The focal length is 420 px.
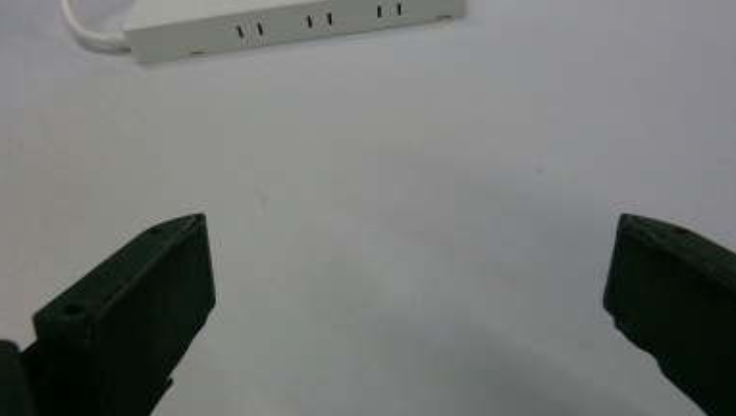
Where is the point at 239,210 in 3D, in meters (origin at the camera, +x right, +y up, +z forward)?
(-0.054, -0.001, 0.178)

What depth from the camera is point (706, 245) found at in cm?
7.3

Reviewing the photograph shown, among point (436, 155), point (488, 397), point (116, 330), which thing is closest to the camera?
point (116, 330)

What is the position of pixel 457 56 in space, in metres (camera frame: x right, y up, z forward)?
(0.051, 0.087, 0.238)

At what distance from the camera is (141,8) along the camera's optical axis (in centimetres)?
26.5

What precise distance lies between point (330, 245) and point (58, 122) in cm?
18.6

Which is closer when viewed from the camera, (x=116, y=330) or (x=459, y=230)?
(x=116, y=330)

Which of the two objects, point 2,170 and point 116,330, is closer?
point 116,330

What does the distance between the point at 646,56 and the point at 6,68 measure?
1.312 ft

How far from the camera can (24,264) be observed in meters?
0.17

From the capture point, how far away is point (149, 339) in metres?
0.07

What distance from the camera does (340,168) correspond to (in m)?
0.19

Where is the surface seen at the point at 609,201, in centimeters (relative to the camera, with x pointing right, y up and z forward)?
(9.5, 0.3, 16.3)

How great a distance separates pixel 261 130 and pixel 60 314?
0.16 meters

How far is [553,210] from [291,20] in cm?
19.1

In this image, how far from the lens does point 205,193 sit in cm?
18.6

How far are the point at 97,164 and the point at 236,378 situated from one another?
141 mm

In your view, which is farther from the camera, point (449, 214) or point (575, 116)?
point (575, 116)

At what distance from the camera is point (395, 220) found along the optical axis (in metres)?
0.17

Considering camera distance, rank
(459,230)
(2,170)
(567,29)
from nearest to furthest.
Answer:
1. (459,230)
2. (2,170)
3. (567,29)

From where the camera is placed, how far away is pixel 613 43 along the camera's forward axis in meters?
0.23

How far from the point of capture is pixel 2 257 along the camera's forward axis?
6.82 inches

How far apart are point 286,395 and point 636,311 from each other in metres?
0.10
